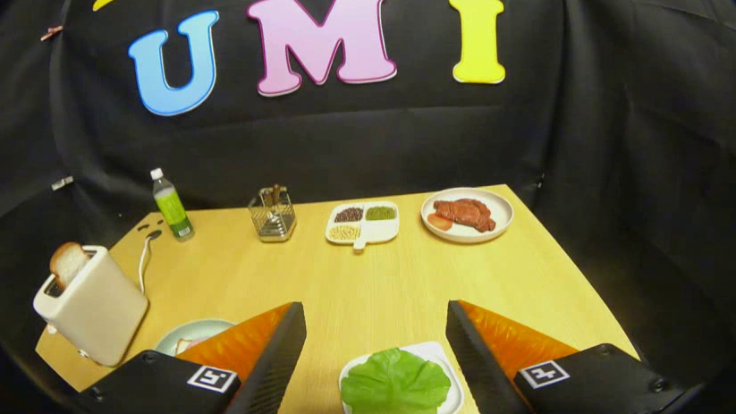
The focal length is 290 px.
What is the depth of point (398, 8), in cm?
61.1
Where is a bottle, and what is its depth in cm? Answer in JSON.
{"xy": [166, 197], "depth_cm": 58.6}
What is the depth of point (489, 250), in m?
0.504
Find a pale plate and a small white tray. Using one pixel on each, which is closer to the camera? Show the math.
Pale plate: at (464, 235), depth: about 52.6 cm
Small white tray: at (376, 231), depth: about 59.3 cm
Compare the depths: 52.6 < 59.3
Answer: pale plate
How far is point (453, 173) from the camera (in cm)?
83.6
